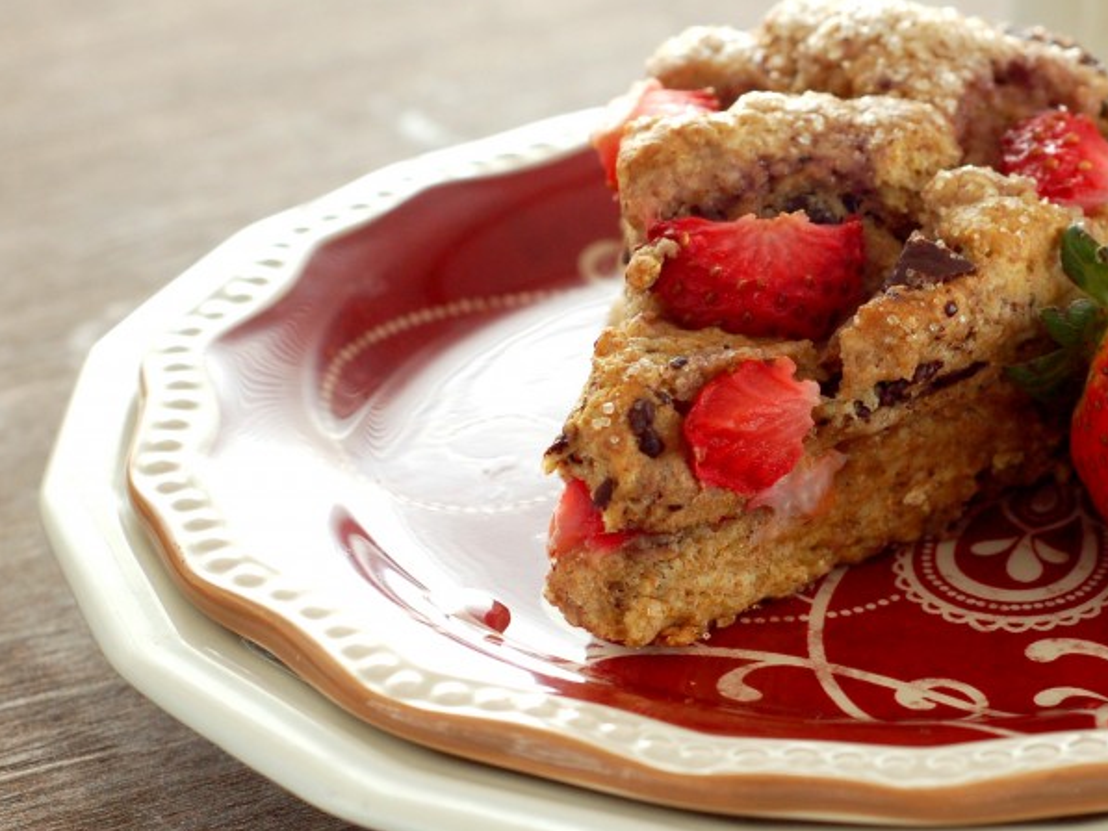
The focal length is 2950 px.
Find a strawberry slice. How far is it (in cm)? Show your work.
Position in the image: (761, 275)
Endpoints: (661, 273), (863, 277)
Size in pixels = √((863 − 661)² + (277 − 273)²) = 202 px
Real size ≈ 2.6 cm
Depth = focal length × real size / size in pixels = 2950 × 2.6 / 202 = 38.0 cm
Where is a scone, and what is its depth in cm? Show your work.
Position in the image: (841, 295)
Endpoints: (557, 603), (1075, 51)
Size in pixels = √((1075 − 557)² + (603 − 51)²) = 757 px
Real size ≈ 9.7 cm
Depth = focal length × real size / size in pixels = 2950 × 9.7 / 757 = 37.8 cm
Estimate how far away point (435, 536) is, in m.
0.375
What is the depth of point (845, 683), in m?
0.352
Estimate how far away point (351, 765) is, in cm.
32.0
